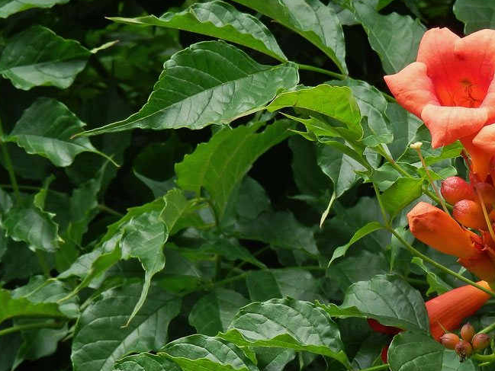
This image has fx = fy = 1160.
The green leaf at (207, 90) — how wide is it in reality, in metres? 0.036 metres
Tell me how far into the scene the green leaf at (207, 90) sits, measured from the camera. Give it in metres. 0.503 metres
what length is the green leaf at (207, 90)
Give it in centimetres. 9.4 centimetres
